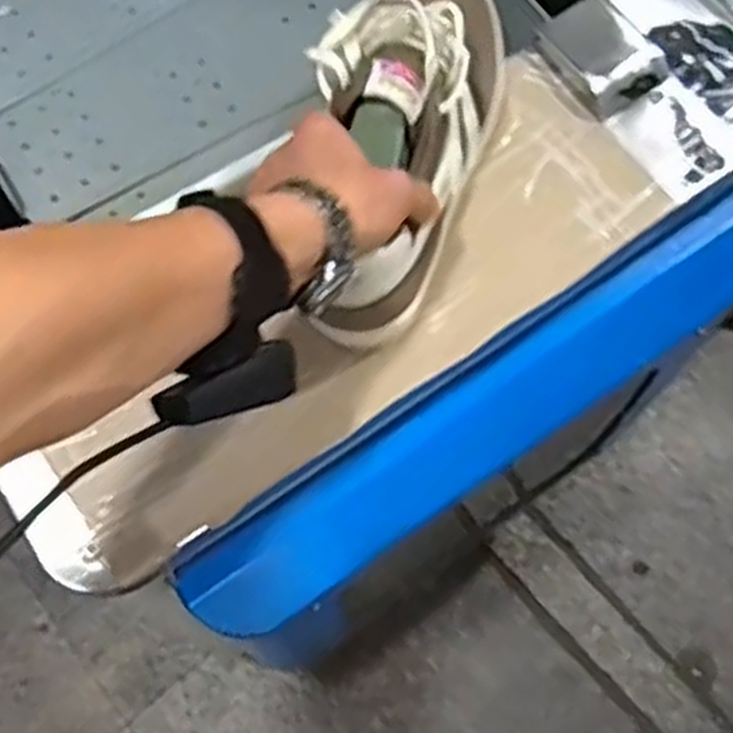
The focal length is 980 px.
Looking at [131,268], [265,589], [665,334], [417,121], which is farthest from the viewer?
[665,334]

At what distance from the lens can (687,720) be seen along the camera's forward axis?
125.2cm

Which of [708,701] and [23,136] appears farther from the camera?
[708,701]

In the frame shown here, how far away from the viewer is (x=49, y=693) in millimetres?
1268

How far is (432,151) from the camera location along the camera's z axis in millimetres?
570

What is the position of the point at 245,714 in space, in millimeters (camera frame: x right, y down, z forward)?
(-157, 449, 1263)

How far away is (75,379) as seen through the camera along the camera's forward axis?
13.99 inches

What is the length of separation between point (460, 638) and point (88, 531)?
2.625ft

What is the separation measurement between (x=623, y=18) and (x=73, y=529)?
0.50 metres

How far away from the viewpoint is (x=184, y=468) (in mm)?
587

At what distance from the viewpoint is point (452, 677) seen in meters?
1.26

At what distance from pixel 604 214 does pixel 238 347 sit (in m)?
0.31

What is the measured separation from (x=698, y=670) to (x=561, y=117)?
2.896 feet

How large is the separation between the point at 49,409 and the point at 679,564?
1151 mm

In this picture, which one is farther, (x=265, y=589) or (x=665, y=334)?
(x=665, y=334)

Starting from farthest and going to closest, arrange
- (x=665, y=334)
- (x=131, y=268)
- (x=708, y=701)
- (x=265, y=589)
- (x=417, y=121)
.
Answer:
1. (x=708, y=701)
2. (x=665, y=334)
3. (x=265, y=589)
4. (x=417, y=121)
5. (x=131, y=268)

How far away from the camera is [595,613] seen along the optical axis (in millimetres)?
1318

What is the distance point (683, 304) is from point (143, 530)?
40.6 cm

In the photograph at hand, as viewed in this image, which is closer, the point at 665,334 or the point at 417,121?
the point at 417,121

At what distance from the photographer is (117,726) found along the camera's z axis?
124.4cm

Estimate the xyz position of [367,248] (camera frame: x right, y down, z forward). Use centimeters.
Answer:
(0.0, -6.1, 50.4)

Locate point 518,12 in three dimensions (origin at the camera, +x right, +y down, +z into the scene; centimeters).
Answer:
(10.7, -24.9, 68.9)

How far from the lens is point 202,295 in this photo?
408mm
